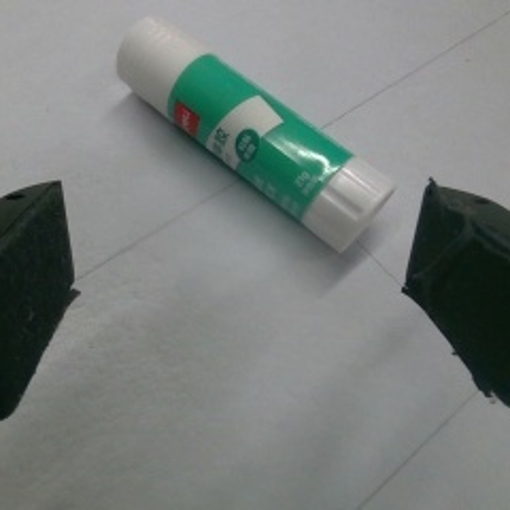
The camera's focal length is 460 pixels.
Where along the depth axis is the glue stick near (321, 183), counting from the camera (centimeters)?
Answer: Estimated at 13 centimeters.
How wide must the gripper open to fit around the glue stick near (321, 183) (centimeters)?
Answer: That'd be about 2 centimeters.
